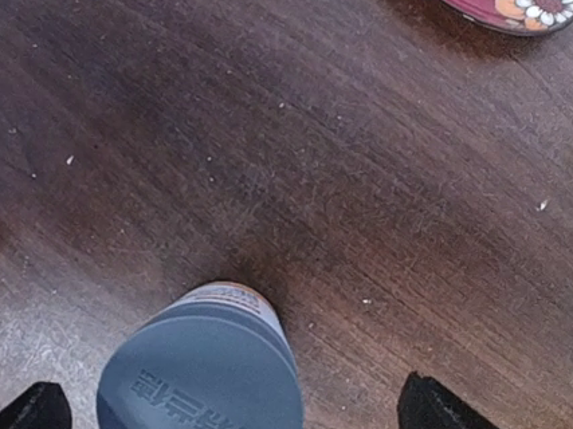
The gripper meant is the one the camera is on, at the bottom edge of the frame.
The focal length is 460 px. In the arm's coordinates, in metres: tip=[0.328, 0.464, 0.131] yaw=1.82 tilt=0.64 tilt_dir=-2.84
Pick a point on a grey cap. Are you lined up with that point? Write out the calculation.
Grey cap: at (200, 398)
Where the gripper would land if lowered straight down: (235, 403)
Error right in the image ≈ -0.008 m
Error up in the image ≈ 0.001 m
Image right, in the arm's axes = (cos(yaw), sin(yaw)) = (cos(1.82), sin(1.82)) = (-0.247, 0.969)
Image up, in the arm's axes = (-sin(yaw), cos(yaw)) = (-0.969, -0.247)
Move = error right × image right + error up × image up = -0.008 × (-0.247, 0.969) + 0.001 × (-0.969, -0.247) = (0.001, -0.008) m
Goal = tip + move = (0.328, 0.464) + (0.001, -0.008) = (0.329, 0.456) m
Distance to move = √(0.001² + (-0.008)²) = 0.008 m
Lined up (within 0.02 m)? 0.008 < 0.02, so yes
